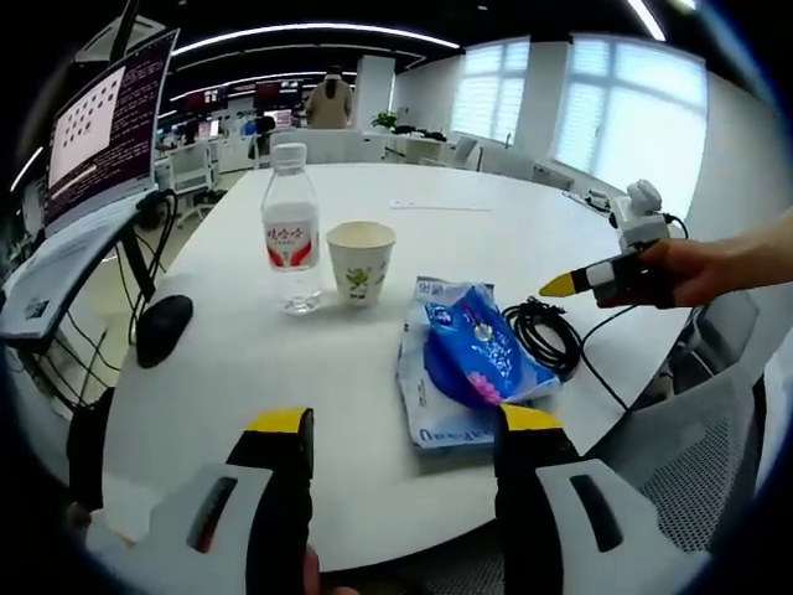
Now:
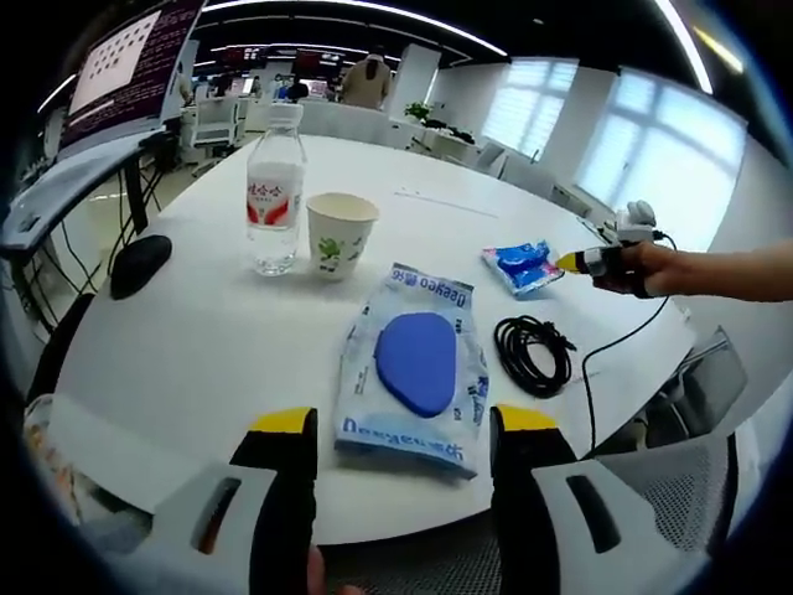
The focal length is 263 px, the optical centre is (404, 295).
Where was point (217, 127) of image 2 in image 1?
[193, 174]
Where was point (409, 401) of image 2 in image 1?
[469, 400]
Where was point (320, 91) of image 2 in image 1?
[286, 120]
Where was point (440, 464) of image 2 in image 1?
hidden
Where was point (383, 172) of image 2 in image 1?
[373, 190]
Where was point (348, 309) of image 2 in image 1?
[387, 330]
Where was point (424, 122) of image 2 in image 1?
[393, 129]
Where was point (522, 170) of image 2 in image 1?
[498, 157]
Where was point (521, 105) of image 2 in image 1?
[483, 93]
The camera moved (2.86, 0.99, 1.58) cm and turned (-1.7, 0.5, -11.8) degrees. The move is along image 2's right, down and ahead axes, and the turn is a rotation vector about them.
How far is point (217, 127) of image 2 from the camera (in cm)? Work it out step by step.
In image 1: (193, 174)
Lens distortion: too large to triangulate
Depth by eye ≈ 171.7 cm
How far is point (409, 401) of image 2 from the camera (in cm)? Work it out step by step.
In image 1: (469, 400)
Lens distortion: too large to triangulate
Depth by eye ≈ 18.7 cm
